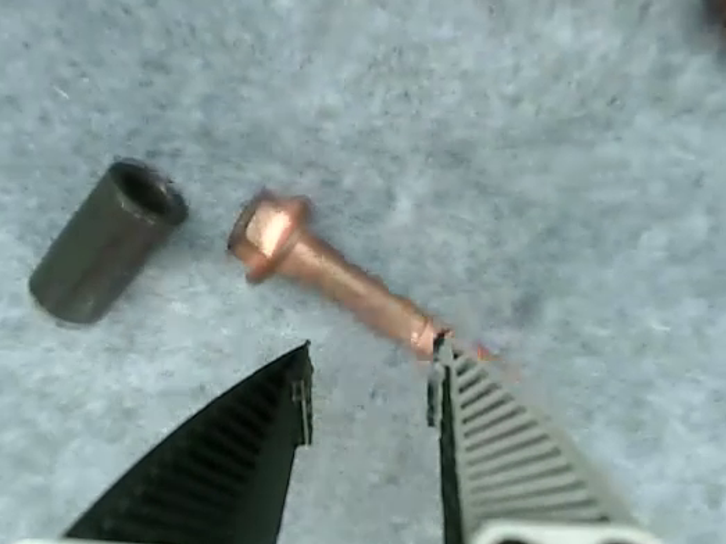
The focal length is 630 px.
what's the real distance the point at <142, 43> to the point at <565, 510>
About 11 cm.
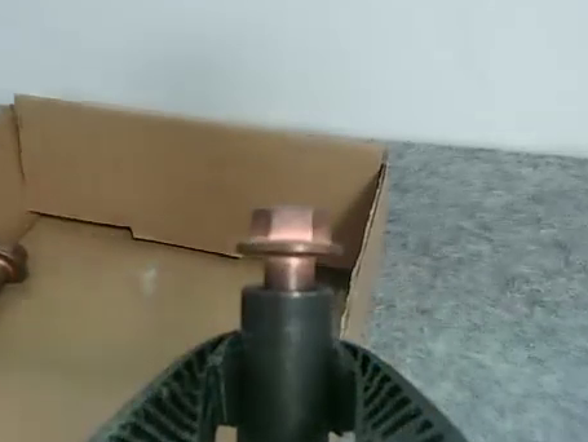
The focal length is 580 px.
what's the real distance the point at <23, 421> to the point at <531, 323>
About 18 cm.
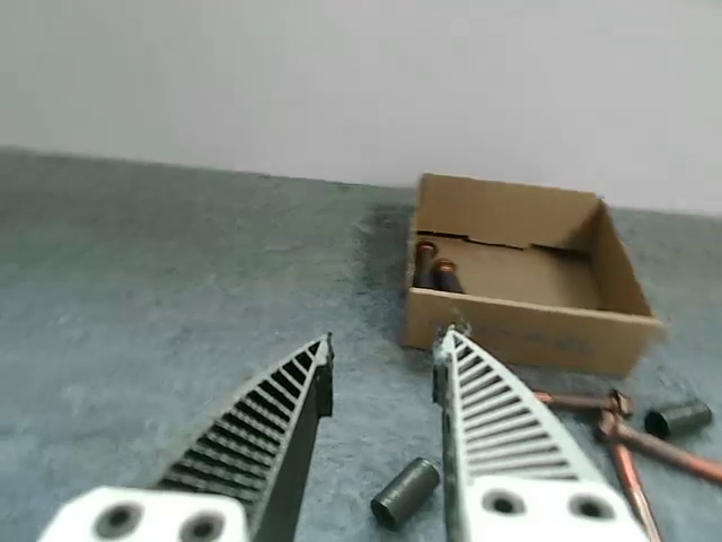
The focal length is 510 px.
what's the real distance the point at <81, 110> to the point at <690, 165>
About 58 cm.
